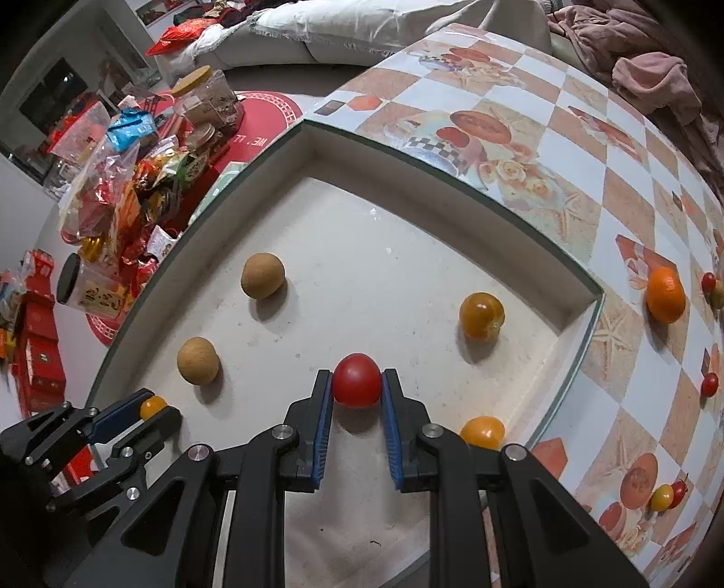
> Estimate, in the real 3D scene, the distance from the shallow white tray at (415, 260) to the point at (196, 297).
Around 14.4 centimeters, point to point.
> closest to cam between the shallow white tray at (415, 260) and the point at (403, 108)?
The shallow white tray at (415, 260) is nearer the lens.
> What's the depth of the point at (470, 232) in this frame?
Roughly 14.4 centimeters from the viewpoint.
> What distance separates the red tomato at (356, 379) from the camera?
The depth is 11.1 centimeters.
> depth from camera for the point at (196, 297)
Looks like 16.8 centimeters.
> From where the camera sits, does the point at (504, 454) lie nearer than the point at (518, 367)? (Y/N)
Y
